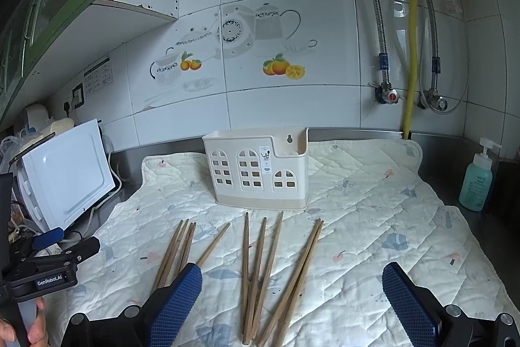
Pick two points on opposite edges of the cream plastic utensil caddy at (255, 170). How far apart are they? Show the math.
Real size ≈ 15.6 cm
Edge pixels: (255, 128), (256, 208)
Size in the image = √((256 - 255)² + (208 - 128)²) = 80 px
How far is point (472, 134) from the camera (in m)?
0.44
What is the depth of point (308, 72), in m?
0.47
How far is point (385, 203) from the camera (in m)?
0.41
